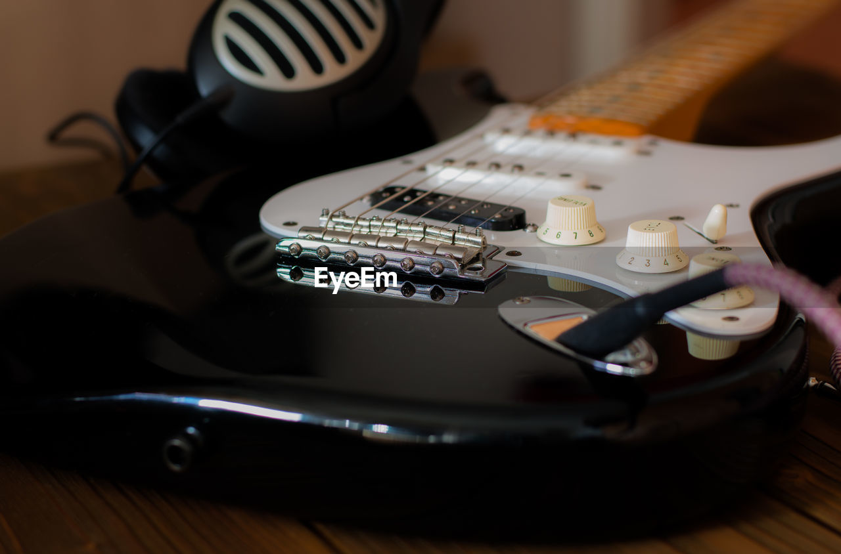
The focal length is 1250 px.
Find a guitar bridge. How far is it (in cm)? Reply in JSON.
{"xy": [398, 251], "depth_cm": 43.6}
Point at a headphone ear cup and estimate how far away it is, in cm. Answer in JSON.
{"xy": [184, 141], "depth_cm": 57.7}
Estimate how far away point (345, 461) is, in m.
0.36
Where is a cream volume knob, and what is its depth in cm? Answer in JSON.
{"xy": [652, 248], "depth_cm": 42.4}
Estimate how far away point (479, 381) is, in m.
0.36
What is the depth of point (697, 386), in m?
0.36
